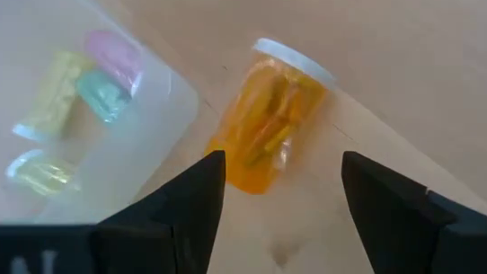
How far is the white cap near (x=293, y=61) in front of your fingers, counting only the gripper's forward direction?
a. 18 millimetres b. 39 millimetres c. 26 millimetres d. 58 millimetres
b. 39 millimetres
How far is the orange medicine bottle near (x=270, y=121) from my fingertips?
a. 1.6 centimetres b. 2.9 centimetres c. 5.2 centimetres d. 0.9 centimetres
b. 2.9 centimetres
